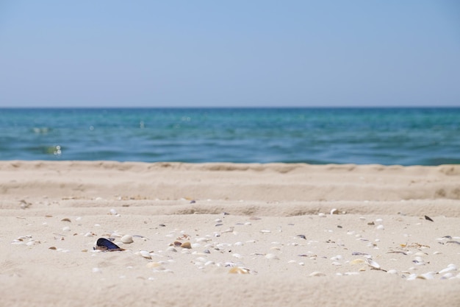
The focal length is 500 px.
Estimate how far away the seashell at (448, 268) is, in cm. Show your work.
Endpoints: (438, 271), (456, 267)
True span ≈ 9.5 cm
Span in pixels = √((456 − 438)² + (271 − 267)²) = 18 px
Distance = focal length × true span / span in pixels = 500 × 9.5 / 18 = 263.9 cm
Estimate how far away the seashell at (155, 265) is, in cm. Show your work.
Endpoints: (146, 265), (162, 265)
True span ≈ 7.6 cm
Span in pixels = 162 − 146 = 16 px
Distance = focal length × true span / span in pixels = 500 × 7.6 / 16 = 237.5 cm
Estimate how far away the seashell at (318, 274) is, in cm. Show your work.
Endpoints: (309, 274), (325, 274)
True span ≈ 7.5 cm
Span in pixels = 325 − 309 = 16 px
Distance = focal length × true span / span in pixels = 500 × 7.5 / 16 = 234.4 cm
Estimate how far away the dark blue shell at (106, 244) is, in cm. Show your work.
Endpoints: (95, 246), (121, 249)
True span ≈ 15.1 cm
Span in pixels = √((121 − 95)² + (249 − 246)²) = 26 px
Distance = focal length × true span / span in pixels = 500 × 15.1 / 26 = 290.4 cm
